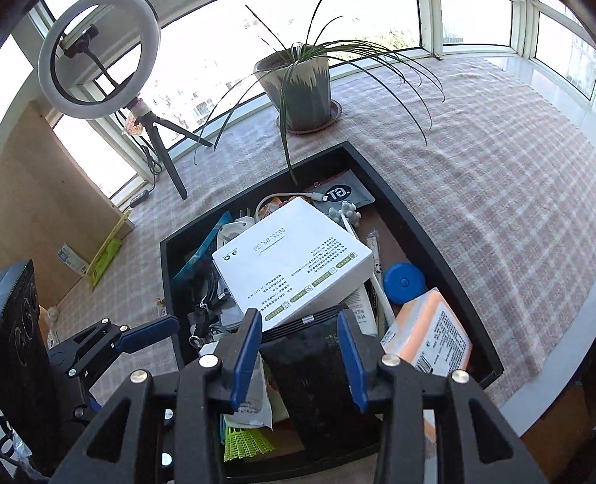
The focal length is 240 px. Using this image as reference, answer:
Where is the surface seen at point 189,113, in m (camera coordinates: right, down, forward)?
(-0.257, -0.310, 0.478)

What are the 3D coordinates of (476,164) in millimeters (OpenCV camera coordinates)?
(290, -129, 300)

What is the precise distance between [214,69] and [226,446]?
655 millimetres

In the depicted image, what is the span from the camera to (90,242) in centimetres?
41.6

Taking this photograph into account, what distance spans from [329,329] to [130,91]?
450 millimetres

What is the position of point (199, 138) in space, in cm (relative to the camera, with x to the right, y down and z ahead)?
(-21.5, -22.8, 46.7)

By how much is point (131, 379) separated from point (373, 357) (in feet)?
0.292

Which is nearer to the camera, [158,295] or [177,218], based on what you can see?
[158,295]

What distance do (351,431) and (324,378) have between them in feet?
0.193

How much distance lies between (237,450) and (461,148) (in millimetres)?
524

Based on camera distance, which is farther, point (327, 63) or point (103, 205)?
point (103, 205)

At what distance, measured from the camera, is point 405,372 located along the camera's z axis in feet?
0.217

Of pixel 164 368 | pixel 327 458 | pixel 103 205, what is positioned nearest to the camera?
pixel 327 458

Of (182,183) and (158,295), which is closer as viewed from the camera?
(158,295)

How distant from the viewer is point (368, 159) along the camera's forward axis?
35.5 centimetres

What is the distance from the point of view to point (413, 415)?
0.048 meters

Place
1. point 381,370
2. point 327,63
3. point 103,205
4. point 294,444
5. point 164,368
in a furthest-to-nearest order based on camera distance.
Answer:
point 103,205 → point 327,63 → point 164,368 → point 294,444 → point 381,370

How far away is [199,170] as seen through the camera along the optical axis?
46.8cm

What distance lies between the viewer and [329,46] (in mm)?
313

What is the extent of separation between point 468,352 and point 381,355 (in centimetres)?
16.6

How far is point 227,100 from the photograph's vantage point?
493 millimetres

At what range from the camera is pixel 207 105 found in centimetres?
48.2

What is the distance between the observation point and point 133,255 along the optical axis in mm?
416
